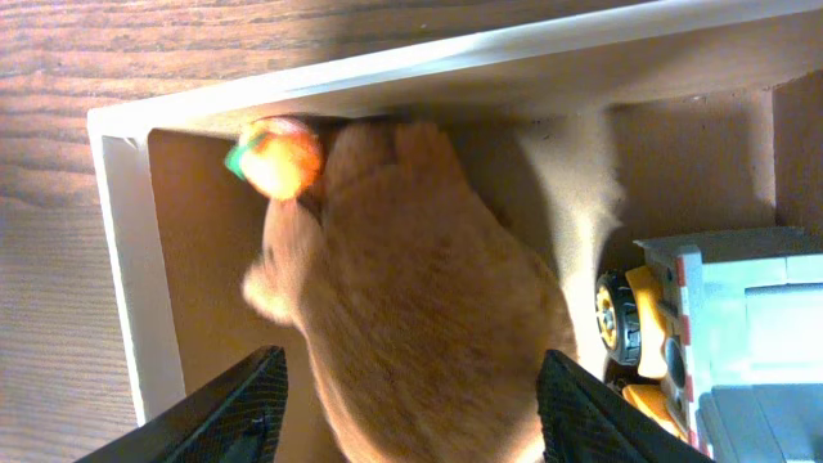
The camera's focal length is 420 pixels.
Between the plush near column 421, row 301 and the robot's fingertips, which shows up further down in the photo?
The robot's fingertips are further down in the photo.

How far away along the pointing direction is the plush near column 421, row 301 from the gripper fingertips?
2cm in the pointing direction.

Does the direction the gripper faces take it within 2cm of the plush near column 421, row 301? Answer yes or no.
yes

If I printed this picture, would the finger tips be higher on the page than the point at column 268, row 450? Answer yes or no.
Yes.

